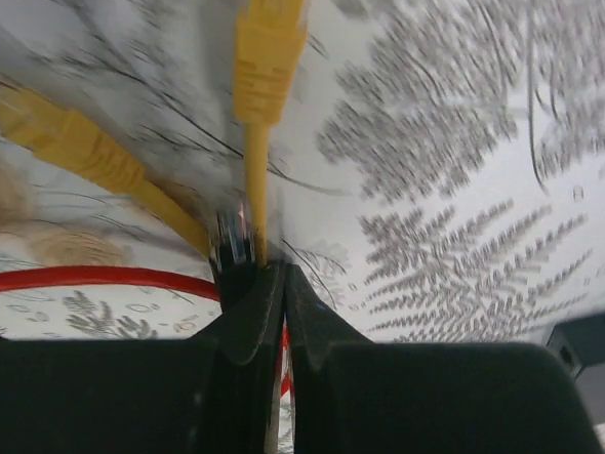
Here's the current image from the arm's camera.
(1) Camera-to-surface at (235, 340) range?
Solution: It's about 3 inches away.
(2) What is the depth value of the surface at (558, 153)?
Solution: About 5 inches.
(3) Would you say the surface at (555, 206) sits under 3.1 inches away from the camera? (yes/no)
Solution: No
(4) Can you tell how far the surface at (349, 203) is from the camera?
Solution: Depth: 5 inches.
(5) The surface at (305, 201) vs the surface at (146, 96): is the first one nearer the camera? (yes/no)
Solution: No
